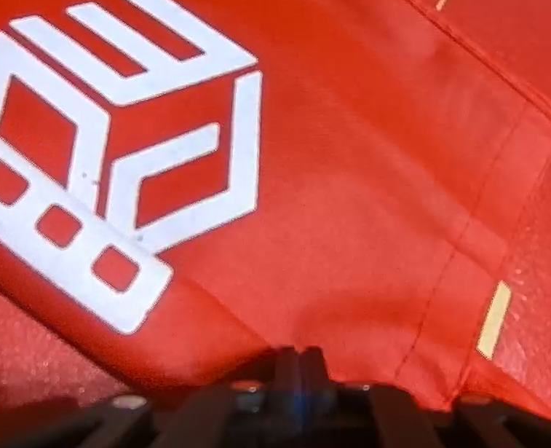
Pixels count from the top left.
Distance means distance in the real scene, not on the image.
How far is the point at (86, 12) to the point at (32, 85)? 3.3 cm
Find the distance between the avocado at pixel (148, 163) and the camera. avocado not visible
